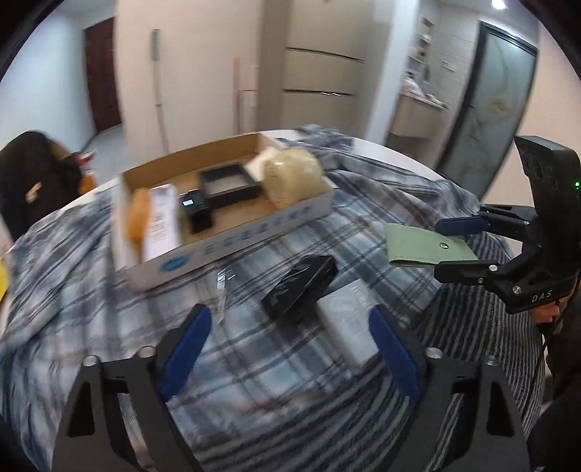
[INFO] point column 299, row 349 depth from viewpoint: 0.17 m
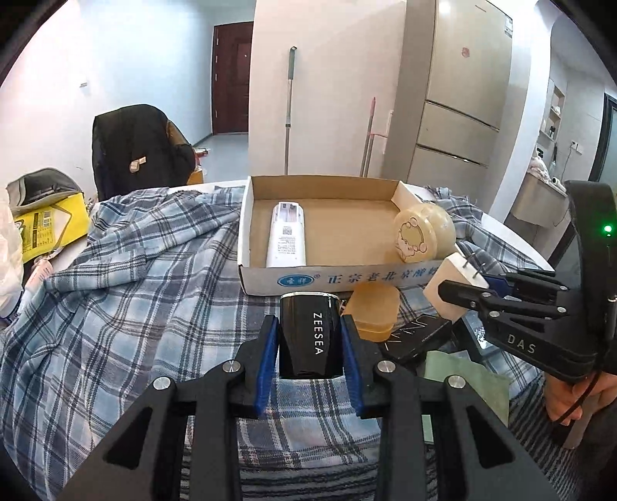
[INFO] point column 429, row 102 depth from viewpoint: 0.85 m
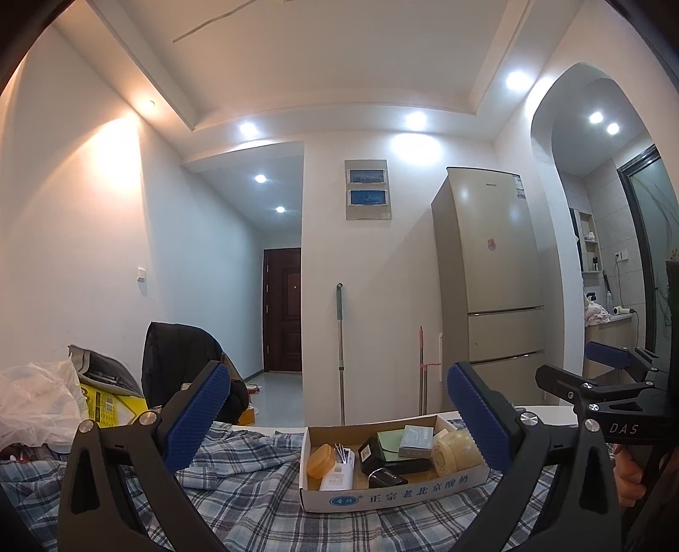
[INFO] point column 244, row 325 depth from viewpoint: 3.65 m
